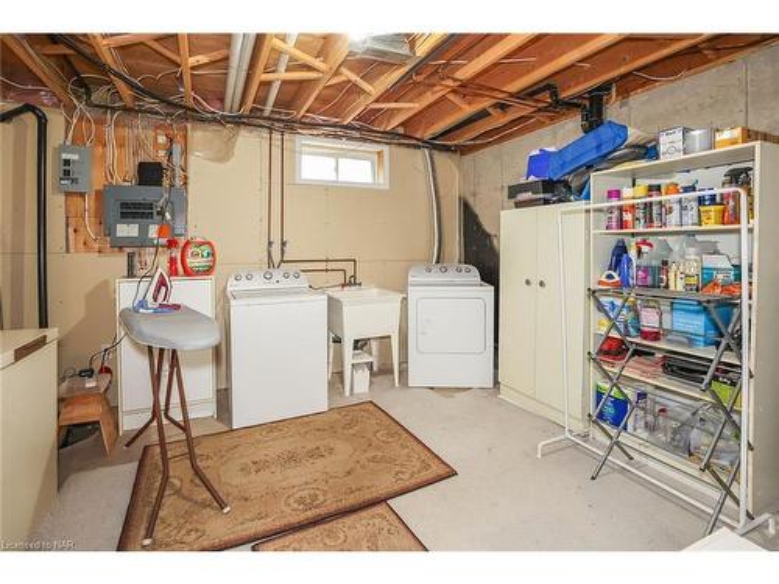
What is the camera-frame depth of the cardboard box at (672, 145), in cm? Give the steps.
Edges: (672, 127), (672, 158)
True size parallel to the image plane ≈ 16.5 cm
Size in pixels = 158 - 127 = 31 px
Focal length ≈ 380 px
Depth = focal length · true size / size in pixels = 380 · 16.5 / 31 = 202.3 cm
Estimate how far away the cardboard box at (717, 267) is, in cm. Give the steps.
Edges: (700, 270), (734, 270)
True size parallel to the image plane ≈ 17.1 cm
Size in pixels = 734 - 700 = 34 px
Depth = focal length · true size / size in pixels = 380 · 17.1 / 34 = 191.1 cm
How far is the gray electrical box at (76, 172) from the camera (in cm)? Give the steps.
Edges: (74, 145), (74, 193)
True size parallel to the image plane ≈ 36.0 cm
Size in pixels = 193 - 145 = 48 px
Depth = focal length · true size / size in pixels = 380 · 36.0 / 48 = 285.0 cm
